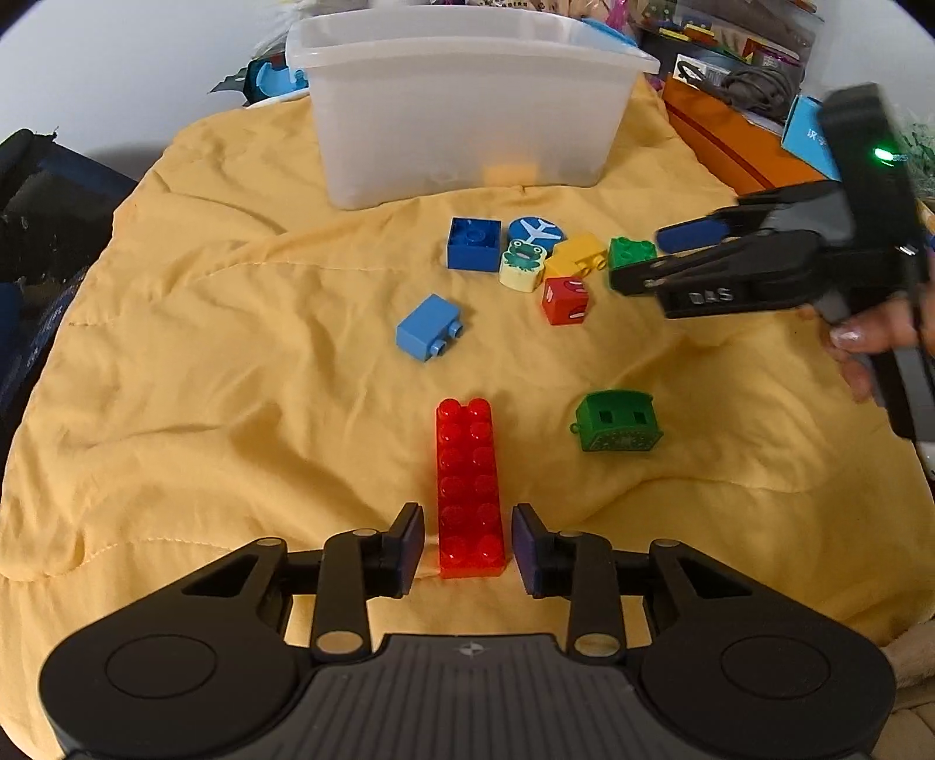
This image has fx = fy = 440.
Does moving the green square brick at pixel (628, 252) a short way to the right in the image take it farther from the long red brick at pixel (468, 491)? yes
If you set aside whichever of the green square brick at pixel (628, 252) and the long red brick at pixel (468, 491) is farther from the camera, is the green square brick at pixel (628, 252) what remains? no
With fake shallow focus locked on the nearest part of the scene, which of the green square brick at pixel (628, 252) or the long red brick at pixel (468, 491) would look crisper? the long red brick
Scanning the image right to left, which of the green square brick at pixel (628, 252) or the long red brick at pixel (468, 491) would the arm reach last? the long red brick
